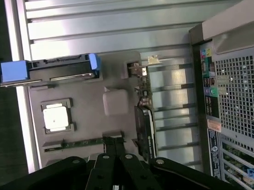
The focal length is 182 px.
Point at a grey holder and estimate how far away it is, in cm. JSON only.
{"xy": [115, 102], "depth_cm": 20.7}
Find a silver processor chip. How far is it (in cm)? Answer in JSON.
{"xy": [56, 117], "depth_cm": 33.0}
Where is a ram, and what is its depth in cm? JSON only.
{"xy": [79, 143], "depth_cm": 33.8}
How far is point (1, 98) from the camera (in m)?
1.173
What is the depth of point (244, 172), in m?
0.290
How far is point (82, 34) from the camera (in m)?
0.348
